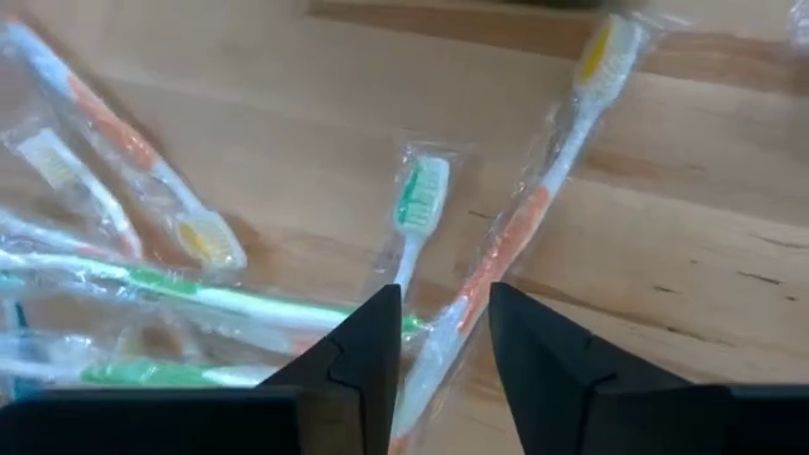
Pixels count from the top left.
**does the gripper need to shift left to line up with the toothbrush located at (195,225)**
Yes

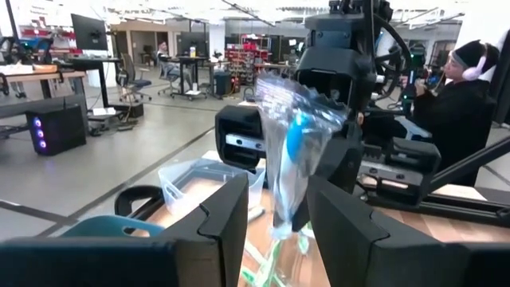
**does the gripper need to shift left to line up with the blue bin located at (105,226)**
Yes

